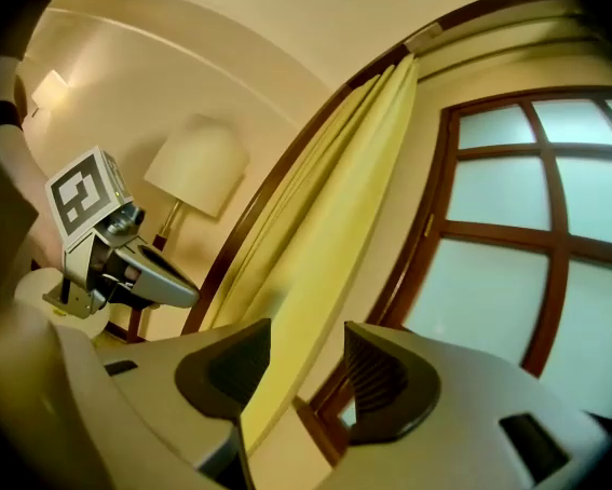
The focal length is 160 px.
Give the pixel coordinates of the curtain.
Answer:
(327, 208)

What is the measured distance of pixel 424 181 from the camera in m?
0.39

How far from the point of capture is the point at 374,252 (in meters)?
0.43

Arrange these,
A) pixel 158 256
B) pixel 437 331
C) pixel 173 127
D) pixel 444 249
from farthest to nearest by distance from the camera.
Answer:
pixel 173 127 > pixel 444 249 > pixel 437 331 > pixel 158 256

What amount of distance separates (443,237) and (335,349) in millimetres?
374

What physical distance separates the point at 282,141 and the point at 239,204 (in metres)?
0.56

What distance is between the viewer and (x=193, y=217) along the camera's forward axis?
0.87 metres

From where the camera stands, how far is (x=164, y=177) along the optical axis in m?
0.53

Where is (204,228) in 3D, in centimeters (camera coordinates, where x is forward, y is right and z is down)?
(91.3, -62.8, -9.9)

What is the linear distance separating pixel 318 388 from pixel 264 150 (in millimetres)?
1260

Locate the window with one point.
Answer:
(501, 285)

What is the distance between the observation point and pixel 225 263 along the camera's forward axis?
0.54 meters

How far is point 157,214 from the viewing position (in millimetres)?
688

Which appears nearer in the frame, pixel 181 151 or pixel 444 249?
pixel 444 249

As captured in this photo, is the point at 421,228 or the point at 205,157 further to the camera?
the point at 205,157

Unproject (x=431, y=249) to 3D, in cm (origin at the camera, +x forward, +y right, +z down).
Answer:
(31.6, 28.3, 1.3)

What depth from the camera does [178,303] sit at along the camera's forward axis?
143 mm

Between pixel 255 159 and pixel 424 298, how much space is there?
3.750ft

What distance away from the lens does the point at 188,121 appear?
0.53m
